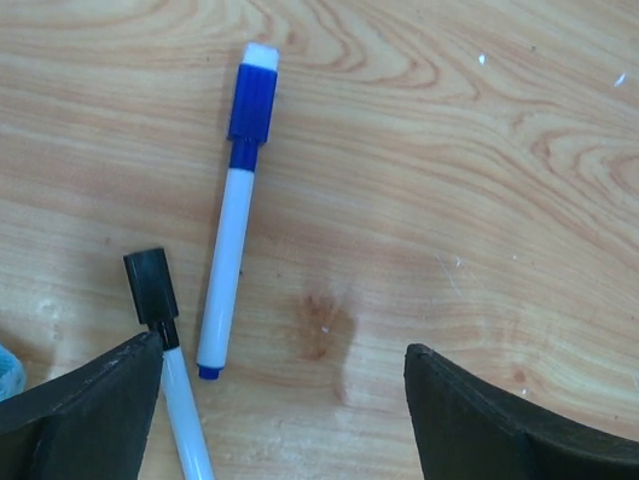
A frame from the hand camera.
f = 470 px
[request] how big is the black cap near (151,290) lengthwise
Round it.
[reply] 3 centimetres.
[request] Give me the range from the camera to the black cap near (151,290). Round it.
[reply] 15 centimetres.
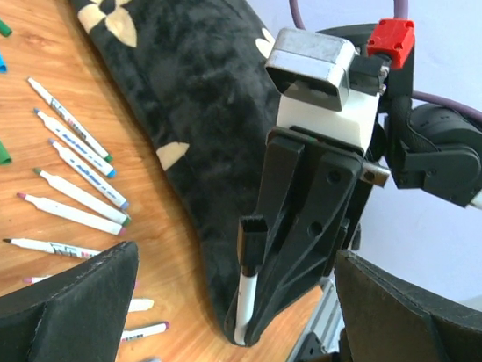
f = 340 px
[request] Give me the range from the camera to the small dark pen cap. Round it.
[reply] 16 centimetres.
